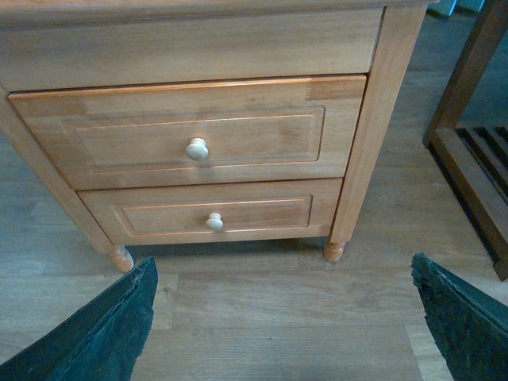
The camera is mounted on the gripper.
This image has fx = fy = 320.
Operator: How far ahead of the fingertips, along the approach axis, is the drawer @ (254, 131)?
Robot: The drawer @ (254, 131) lies ahead of the gripper tips, along the gripper axis, by 0.274 meters.
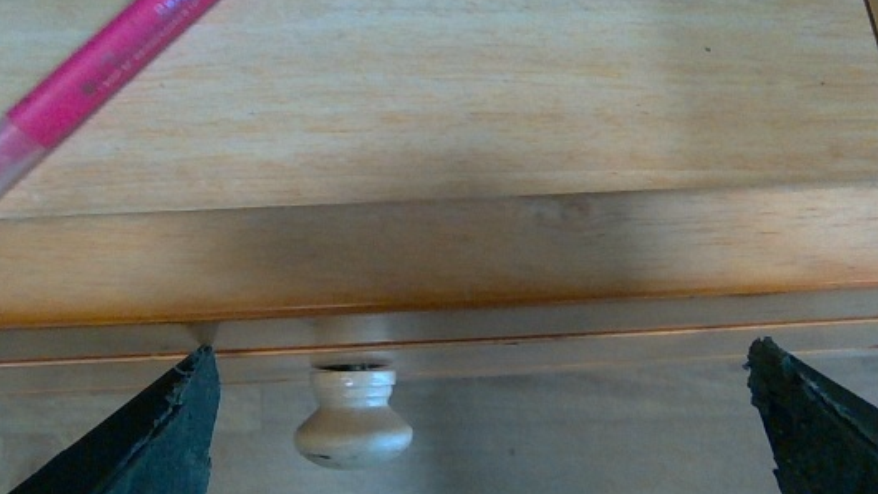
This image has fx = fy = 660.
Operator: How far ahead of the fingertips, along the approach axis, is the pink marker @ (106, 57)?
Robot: The pink marker @ (106, 57) lies ahead of the gripper tips, along the gripper axis, by 0.117 meters.
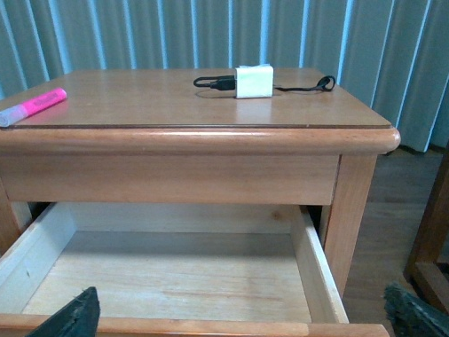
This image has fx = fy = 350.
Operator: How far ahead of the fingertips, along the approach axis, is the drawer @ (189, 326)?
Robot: The drawer @ (189, 326) lies ahead of the gripper tips, along the gripper axis, by 0.102 meters.
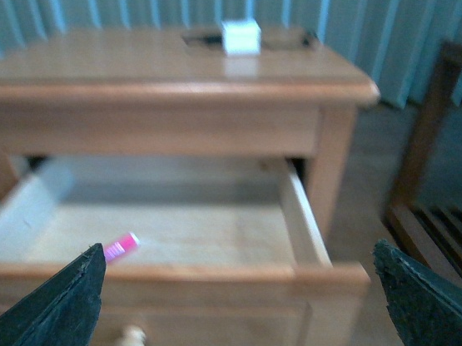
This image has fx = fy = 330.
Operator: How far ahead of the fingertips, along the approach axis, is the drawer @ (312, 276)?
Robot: The drawer @ (312, 276) lies ahead of the gripper tips, along the gripper axis, by 0.097 meters.
